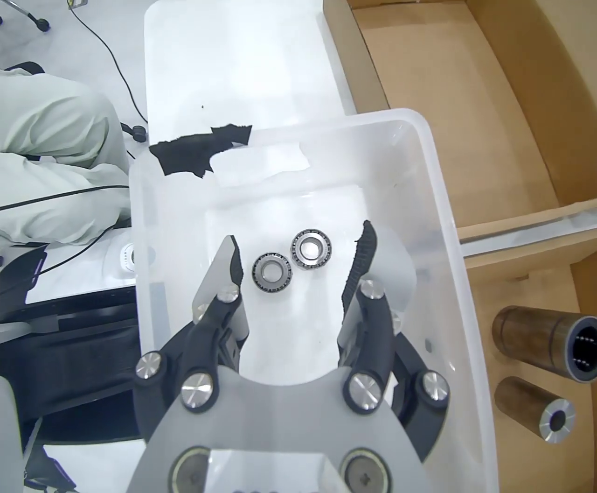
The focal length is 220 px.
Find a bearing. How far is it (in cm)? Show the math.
Location: (272, 271)
Opposite edges: (272, 252), (272, 292)
Size in pixels = 292 - 252 = 40 px
Real size ≈ 3.7 cm
Depth = focal length * real size / size in pixels = 220 * 3.7 / 40 = 20.4 cm
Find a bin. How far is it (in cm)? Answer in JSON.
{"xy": [438, 197], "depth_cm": 13.1}
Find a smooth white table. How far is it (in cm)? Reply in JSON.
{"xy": [233, 60], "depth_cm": 26.2}
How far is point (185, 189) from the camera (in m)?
0.188
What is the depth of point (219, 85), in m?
0.257
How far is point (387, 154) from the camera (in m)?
0.175
